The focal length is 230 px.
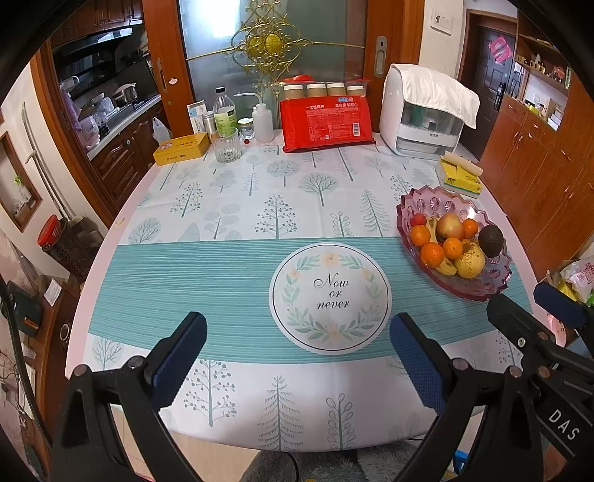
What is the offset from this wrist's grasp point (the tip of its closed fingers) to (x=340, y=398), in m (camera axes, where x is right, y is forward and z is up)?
(0.064, 0.139, -0.174)

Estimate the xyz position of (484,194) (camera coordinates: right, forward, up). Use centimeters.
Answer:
(61.3, 53.4, 18.6)

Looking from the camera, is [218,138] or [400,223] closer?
[400,223]

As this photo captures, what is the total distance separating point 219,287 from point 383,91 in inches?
31.27

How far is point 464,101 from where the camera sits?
1.399 ft

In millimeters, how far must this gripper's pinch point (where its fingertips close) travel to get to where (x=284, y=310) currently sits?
233

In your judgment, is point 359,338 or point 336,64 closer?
point 359,338

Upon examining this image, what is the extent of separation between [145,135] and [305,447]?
209.9cm

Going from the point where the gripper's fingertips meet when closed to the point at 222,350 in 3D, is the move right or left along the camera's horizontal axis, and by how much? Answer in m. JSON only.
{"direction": "left", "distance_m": 0.112}

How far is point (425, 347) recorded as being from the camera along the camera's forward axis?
0.08 metres

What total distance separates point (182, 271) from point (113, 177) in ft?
4.43

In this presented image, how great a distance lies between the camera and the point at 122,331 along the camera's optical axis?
0.32 m

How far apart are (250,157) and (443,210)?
0.54m

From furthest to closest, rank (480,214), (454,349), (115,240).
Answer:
(115,240) > (480,214) > (454,349)

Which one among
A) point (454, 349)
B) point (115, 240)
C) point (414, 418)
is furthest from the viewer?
point (115, 240)

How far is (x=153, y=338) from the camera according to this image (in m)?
0.32

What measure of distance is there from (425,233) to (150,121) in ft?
6.88

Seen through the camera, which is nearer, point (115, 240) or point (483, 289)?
point (483, 289)

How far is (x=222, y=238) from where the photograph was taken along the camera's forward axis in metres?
0.44

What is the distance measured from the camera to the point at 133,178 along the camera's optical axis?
4.406 feet

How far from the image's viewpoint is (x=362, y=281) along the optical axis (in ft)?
1.25

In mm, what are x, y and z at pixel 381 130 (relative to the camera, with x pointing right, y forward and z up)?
(290, 654, 409)

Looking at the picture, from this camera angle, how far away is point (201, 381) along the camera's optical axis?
0.928ft

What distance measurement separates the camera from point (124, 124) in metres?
1.11

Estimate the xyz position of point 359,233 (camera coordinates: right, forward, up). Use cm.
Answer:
(12.7, 44.4, 3.5)

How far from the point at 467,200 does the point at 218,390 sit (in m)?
0.62

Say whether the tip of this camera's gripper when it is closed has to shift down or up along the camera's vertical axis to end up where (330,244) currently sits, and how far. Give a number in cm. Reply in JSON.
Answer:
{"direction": "up", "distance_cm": 4.7}
